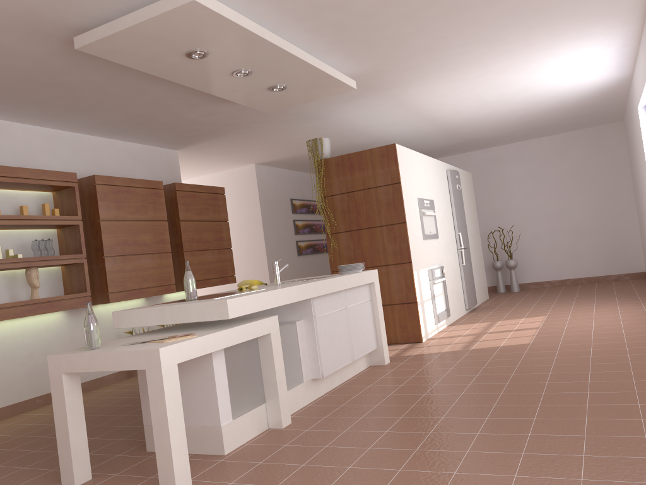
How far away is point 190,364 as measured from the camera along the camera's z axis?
117 inches

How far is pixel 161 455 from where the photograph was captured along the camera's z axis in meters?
2.46

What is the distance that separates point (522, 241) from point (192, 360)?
7783 millimetres

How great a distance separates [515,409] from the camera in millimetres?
3022

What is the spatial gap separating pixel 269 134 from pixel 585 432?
16.4ft

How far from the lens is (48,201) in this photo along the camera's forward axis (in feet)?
16.6

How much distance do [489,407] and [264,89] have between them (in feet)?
9.57

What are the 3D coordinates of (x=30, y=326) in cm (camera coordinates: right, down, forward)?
(-252, 73, 482)

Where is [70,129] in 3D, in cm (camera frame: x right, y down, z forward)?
(-242, -109, 537)

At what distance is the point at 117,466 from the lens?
2.95 meters

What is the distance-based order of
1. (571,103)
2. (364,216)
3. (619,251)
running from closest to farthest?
1. (364,216)
2. (571,103)
3. (619,251)

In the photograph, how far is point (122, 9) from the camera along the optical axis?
318 cm

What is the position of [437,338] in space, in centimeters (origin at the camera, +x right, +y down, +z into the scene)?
(115, 97, 564)

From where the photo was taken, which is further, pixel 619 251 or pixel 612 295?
pixel 619 251

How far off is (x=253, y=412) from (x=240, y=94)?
2585 mm

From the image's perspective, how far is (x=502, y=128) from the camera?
26.8 feet

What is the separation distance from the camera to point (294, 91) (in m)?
4.68

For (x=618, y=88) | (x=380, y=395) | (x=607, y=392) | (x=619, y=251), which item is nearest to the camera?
(x=607, y=392)

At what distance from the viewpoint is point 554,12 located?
4065mm

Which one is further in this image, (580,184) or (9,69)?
(580,184)

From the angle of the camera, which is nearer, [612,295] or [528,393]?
[528,393]

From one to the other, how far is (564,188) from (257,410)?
303 inches

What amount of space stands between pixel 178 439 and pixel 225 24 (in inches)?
89.1
